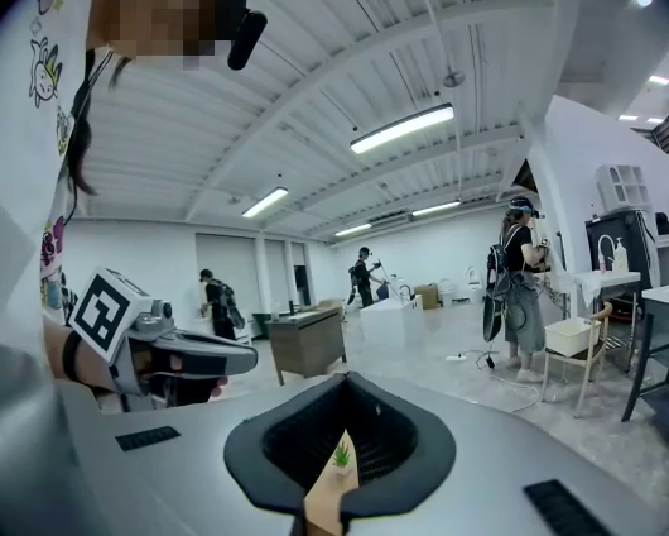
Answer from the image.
Say which is nearer to the lens: the plant or pixel (x=426, y=295). Don't guess: give "not visible" if it isn't shown.
the plant

